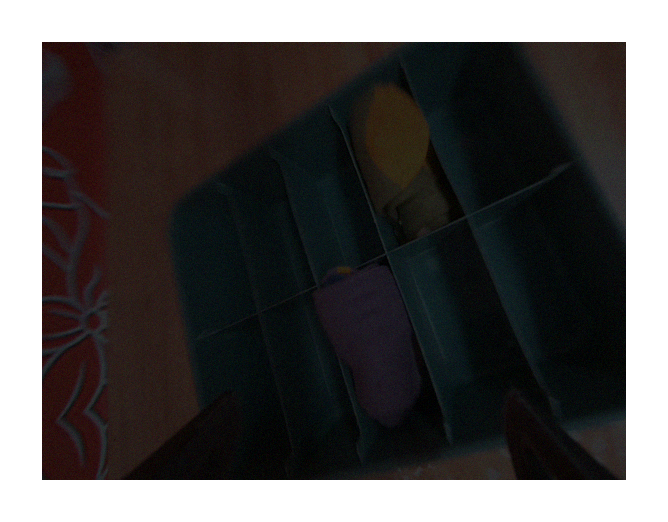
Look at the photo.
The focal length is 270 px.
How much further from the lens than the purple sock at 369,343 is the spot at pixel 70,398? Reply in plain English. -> Measured from the camera, the spot at pixel 70,398 sits behind the purple sock at 369,343 by 26.2 cm.
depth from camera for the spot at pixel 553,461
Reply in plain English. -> The distance between the lens and the spot at pixel 553,461 is 6.4 cm.
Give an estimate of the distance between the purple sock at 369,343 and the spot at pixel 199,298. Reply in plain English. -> The purple sock at 369,343 and the spot at pixel 199,298 are 18.1 cm apart.
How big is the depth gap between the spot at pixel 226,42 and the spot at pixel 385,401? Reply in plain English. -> Along the optical axis, the spot at pixel 226,42 lies beyond the spot at pixel 385,401 by 20.5 cm.
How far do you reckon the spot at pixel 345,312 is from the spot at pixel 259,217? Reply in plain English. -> Measured point to point, the spot at pixel 345,312 and the spot at pixel 259,217 are 15.9 cm apart.
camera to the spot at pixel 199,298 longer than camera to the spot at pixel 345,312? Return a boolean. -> True
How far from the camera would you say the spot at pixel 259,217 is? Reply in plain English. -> The range from the camera to the spot at pixel 259,217 is 29.0 cm.
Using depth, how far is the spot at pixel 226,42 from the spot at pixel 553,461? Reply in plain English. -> Going straight from the spot at pixel 226,42 to the spot at pixel 553,461 covers 49.1 cm.
